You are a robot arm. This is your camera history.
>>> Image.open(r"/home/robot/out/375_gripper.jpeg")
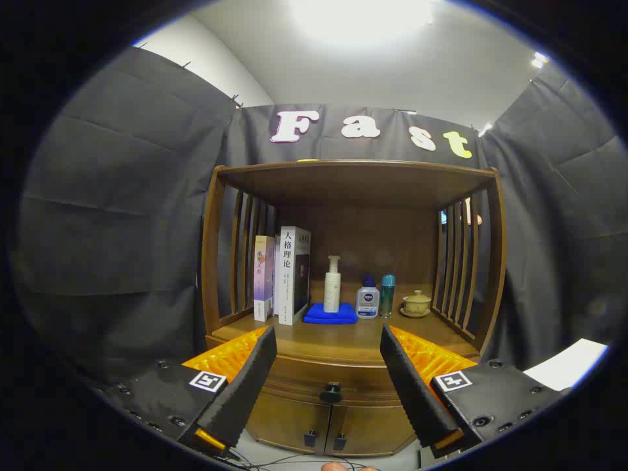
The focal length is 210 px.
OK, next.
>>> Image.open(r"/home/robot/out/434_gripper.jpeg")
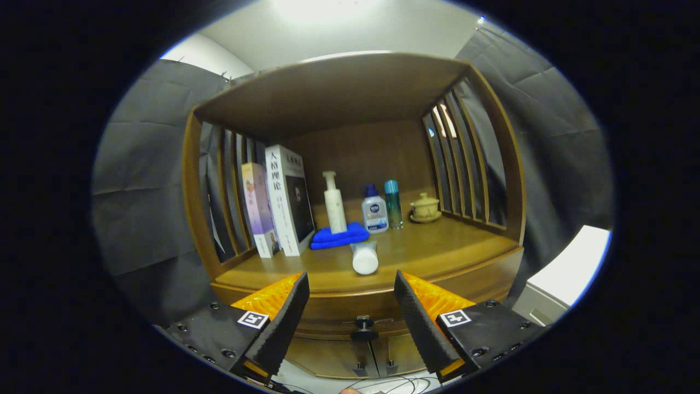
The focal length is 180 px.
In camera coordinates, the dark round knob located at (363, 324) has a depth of 19.7 cm.
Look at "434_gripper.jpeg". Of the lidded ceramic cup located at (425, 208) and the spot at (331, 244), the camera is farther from the lidded ceramic cup located at (425, 208).
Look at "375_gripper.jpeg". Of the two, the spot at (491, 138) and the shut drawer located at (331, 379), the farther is the spot at (491, 138).
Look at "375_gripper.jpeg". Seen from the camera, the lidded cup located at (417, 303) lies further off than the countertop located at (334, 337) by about 9.7 cm.
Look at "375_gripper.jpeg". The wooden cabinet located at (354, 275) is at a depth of 66.9 cm.
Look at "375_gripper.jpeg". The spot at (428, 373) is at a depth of 6.9 cm.
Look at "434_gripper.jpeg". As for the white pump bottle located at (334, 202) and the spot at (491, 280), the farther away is the white pump bottle located at (334, 202).
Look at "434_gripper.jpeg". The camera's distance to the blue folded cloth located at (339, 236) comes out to 40.2 cm.
